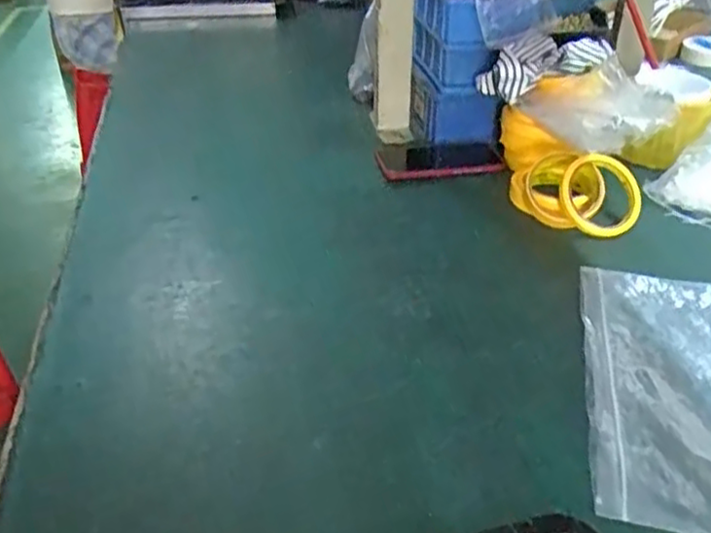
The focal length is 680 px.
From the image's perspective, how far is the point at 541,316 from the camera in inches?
25.31

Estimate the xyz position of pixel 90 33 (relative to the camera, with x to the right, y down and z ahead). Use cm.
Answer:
(-77.7, -68.4, 198.4)

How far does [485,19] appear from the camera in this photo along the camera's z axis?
2.862 ft

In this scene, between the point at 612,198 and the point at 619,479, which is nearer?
the point at 619,479

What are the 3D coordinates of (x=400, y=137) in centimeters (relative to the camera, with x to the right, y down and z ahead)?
(6.5, -18.7, 98.1)

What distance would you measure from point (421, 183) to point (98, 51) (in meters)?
1.542

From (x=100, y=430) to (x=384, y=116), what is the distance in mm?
713

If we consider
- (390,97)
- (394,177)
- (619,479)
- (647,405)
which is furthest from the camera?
(390,97)

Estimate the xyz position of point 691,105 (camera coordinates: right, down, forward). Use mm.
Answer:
(436, -209, 878)

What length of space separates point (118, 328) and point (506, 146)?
0.567 m

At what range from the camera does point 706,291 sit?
66.5 cm

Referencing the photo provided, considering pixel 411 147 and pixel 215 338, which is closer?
pixel 215 338

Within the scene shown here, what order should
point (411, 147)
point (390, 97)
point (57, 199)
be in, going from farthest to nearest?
point (57, 199), point (390, 97), point (411, 147)

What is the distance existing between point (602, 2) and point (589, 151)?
0.317 metres

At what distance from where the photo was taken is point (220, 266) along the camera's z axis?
2.385 feet

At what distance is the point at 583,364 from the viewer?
22.72 inches

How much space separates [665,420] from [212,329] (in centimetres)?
38.9

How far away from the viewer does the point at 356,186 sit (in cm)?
86.1

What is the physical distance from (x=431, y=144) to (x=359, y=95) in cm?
23.2

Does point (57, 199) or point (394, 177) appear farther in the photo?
point (57, 199)

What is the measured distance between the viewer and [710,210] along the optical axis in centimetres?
79.6

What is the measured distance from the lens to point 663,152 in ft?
2.909

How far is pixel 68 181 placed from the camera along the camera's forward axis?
242.0cm
